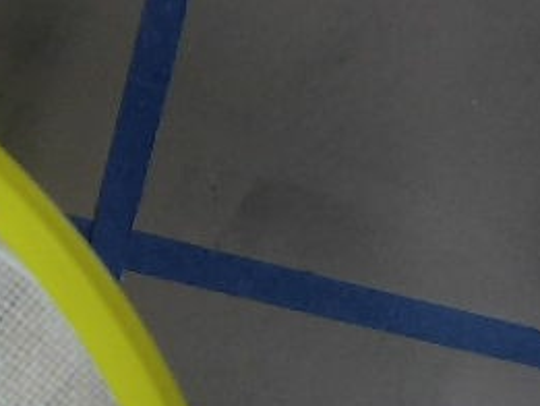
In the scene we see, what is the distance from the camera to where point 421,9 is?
0.24 m

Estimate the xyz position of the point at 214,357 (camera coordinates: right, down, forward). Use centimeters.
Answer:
(-1.4, 3.9, 23.9)

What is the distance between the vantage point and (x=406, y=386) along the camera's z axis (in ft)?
0.83

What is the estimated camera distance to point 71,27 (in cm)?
22.4

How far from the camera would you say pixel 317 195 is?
0.795 ft

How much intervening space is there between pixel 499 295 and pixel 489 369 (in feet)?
0.07

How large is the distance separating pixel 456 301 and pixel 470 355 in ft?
0.05

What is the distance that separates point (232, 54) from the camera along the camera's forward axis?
23.4 centimetres

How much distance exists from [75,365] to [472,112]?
144 millimetres

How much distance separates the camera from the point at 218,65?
0.765 ft

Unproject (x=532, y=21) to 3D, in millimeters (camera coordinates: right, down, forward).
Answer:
(64, -44, 252)

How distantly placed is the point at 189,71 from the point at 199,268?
0.05m

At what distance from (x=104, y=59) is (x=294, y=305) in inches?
3.03

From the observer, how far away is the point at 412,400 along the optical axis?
0.831 feet

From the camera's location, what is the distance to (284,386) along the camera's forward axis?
245 millimetres

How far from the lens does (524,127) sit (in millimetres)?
254

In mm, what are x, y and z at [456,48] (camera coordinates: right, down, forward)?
(45, -38, 247)

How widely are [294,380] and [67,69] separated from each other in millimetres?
96
